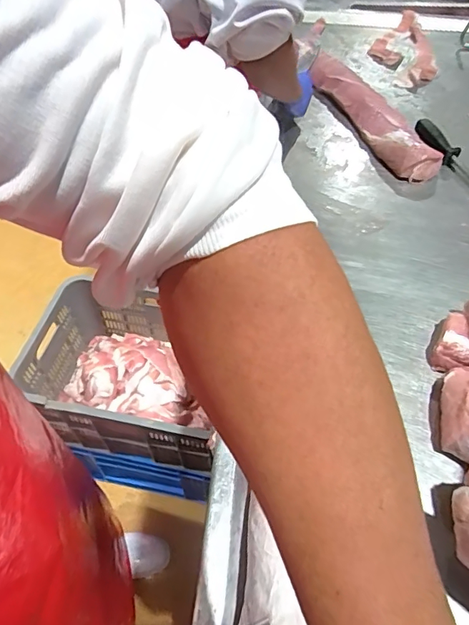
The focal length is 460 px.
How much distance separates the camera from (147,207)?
165 millimetres

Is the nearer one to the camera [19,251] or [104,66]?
[104,66]

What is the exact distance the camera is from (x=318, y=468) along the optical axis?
6.46 inches

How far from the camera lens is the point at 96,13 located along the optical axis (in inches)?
5.81

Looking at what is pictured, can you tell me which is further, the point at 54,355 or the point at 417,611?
the point at 54,355

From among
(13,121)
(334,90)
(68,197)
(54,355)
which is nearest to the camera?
(13,121)

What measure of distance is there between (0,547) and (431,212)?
804mm

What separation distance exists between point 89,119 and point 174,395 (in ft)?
3.25

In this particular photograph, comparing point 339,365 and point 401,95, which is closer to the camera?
point 339,365

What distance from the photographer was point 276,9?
616 millimetres

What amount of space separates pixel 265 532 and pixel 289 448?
354mm

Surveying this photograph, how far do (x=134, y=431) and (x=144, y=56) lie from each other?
3.025 feet

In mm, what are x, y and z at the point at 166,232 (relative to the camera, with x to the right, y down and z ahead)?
(-25, -29, 167)

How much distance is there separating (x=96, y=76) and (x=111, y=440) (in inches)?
40.45

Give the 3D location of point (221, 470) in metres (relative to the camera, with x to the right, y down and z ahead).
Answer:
(-0.015, 0.184, 0.530)

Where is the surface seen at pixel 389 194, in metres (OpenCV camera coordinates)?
(0.291, -0.223, 0.857)

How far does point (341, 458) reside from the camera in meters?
0.16

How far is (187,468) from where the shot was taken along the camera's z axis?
1.10 meters

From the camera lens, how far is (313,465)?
164 mm

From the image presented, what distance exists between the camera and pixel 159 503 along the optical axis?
128.5 centimetres

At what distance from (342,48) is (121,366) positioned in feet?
3.28

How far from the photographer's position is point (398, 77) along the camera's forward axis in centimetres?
109.0

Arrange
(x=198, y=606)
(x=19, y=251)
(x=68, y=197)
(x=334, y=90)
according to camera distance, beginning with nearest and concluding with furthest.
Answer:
(x=68, y=197) < (x=198, y=606) < (x=334, y=90) < (x=19, y=251)
